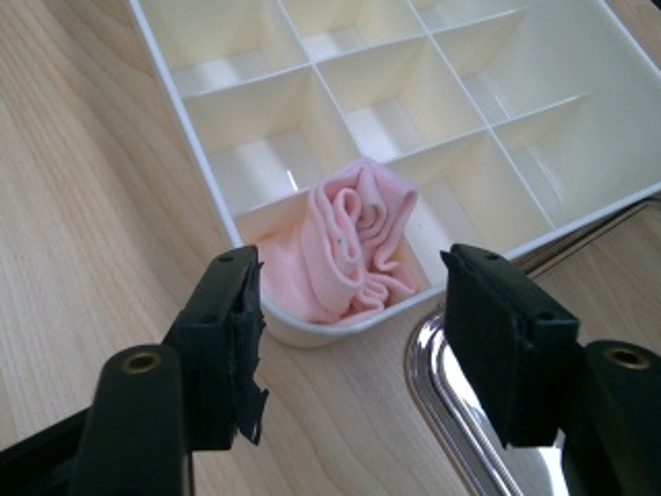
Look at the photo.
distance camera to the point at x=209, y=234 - 0.22 meters.
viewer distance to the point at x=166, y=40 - 0.22 meters.
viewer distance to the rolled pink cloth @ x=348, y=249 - 0.17 meters.
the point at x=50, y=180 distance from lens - 0.21 meters.
